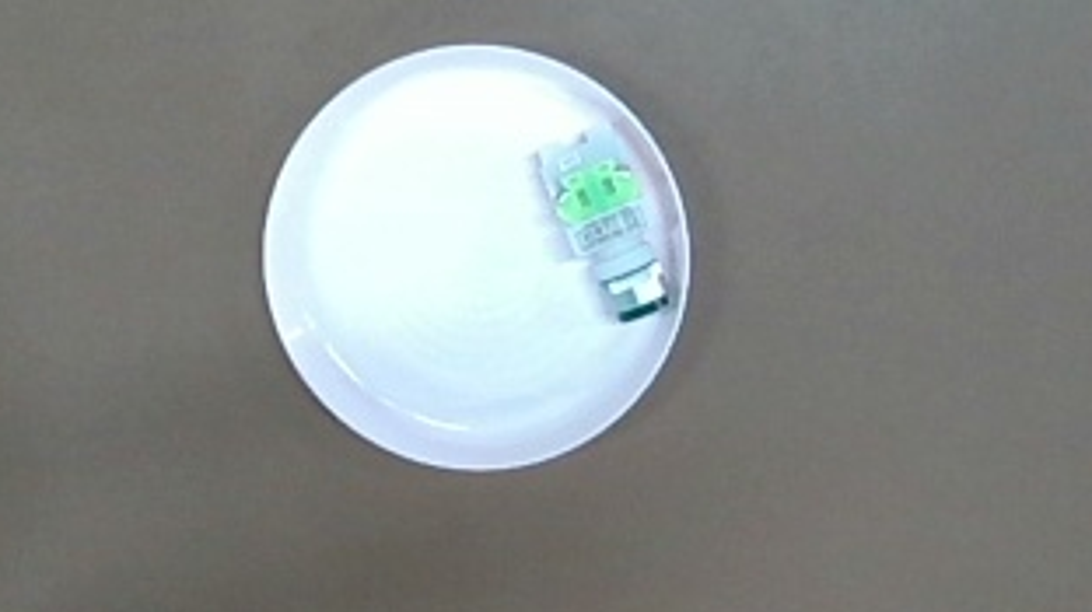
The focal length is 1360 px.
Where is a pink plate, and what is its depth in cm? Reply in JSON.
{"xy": [421, 316], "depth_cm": 60.3}
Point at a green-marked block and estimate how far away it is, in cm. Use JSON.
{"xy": [603, 225], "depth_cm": 56.8}
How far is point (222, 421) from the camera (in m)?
0.619
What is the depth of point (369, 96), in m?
0.580
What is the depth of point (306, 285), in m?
0.598
